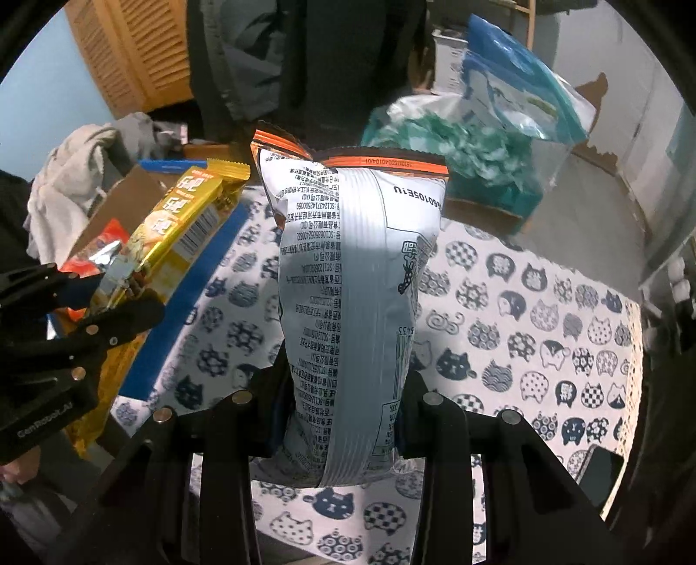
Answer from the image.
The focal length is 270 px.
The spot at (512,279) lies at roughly 280 millimetres from the camera.
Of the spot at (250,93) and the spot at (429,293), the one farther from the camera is the spot at (250,93).
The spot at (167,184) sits 378 millimetres from the camera.
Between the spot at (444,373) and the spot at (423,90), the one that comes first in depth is the spot at (444,373).
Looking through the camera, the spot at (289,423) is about 79 millimetres away.
